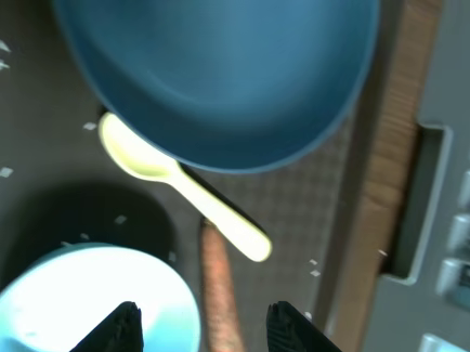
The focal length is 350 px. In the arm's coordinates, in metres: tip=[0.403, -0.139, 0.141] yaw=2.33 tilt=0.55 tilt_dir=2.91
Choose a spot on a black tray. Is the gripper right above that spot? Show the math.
Black tray: at (53, 206)
Where the gripper would land: (96, 214)
Offset right in the picture ≈ -0.026 m
Offset up in the picture ≈ 0.008 m
Picture right, in the arm's axes = (cos(yaw), sin(yaw)) = (cos(2.33), sin(2.33)) = (-0.688, 0.725)
Picture up, in the arm's axes = (-sin(yaw), cos(yaw)) = (-0.725, -0.688)
Move = offset right × picture right + offset up × picture up = -0.026 × (-0.688, 0.725) + 0.008 × (-0.725, -0.688) = (0.012, -0.024) m
Target = tip + move = (0.403, -0.139) + (0.012, -0.024) = (0.415, -0.163) m
Distance to move = √(0.012² + (-0.024)²) = 0.027 m
Lined up (within 0.02 m)? 0.027 ≥ 0.02, so no
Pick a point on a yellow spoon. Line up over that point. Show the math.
Yellow spoon: at (142, 161)
Where the gripper would land: (96, 214)
Offset right in the picture ≈ 0.027 m
Offset up in the picture ≈ 0.033 m
Picture right, in the arm's axes = (cos(yaw), sin(yaw)) = (cos(2.33), sin(2.33)) = (-0.688, 0.725)
Picture up, in the arm's axes = (-sin(yaw), cos(yaw)) = (-0.725, -0.688)
Move = offset right × picture right + offset up × picture up = 0.027 × (-0.688, 0.725) + 0.033 × (-0.725, -0.688) = (-0.043, -0.003) m
Target = tip + move = (0.403, -0.139) + (-0.043, -0.003) = (0.360, -0.142) m
Distance to move = √((-0.043)² + (-0.003)²) = 0.043 m
Lined up before moving (within 0.02 m)? 0.043 ≥ 0.02, so no
